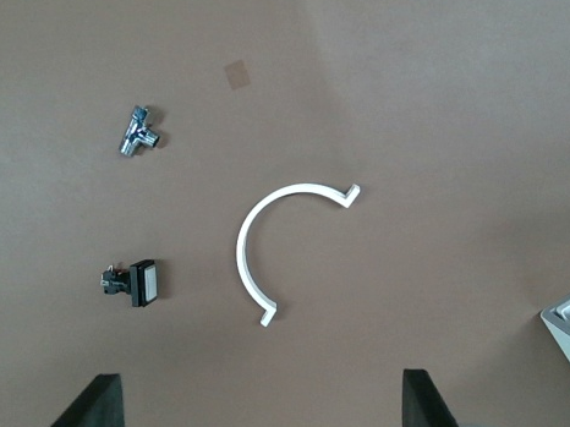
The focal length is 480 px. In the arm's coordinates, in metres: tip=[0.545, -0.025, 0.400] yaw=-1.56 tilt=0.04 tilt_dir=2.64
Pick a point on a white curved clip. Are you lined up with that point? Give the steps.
White curved clip: at (306, 187)
Where the gripper would land: (293, 212)
Error right in the image ≈ 0.016 m
Error up in the image ≈ 0.031 m
Image right, in the arm's axes = (cos(yaw), sin(yaw)) = (cos(-1.56), sin(-1.56)) = (0.011, -1.000)
Image up, in the arm's axes = (-sin(yaw), cos(yaw)) = (1.000, 0.011)
Move = error right * image right + error up * image up = 0.016 * (0.011, -1.000) + 0.031 * (1.000, 0.011) = (0.031, -0.016) m
New position = tip + move = (0.545, -0.025) + (0.031, -0.016) = (0.576, -0.041) m
Length of the move = sqrt(0.031^2 + (-0.016)^2) = 0.035 m
Lined up (within 0.02 m)? 0.035 >= 0.02, so no
